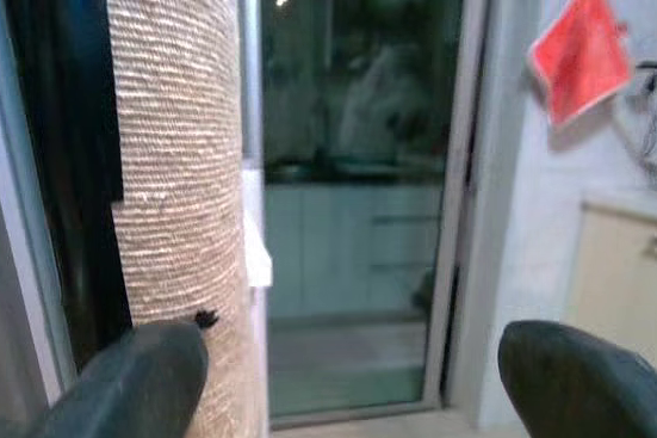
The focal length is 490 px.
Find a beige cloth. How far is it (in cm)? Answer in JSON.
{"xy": [174, 47], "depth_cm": 9.8}
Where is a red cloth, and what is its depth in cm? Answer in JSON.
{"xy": [580, 59], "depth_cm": 106.1}
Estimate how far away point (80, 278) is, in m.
0.10
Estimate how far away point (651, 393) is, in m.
0.07
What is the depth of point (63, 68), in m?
0.09
